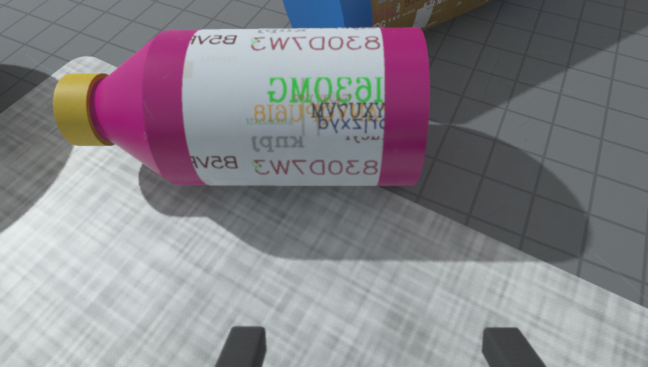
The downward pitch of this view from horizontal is 57°.
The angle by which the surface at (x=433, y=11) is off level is 82°.
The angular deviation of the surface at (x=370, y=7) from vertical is 19°.
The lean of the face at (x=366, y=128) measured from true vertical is 34°.
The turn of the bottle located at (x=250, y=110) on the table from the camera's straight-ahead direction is 86°.
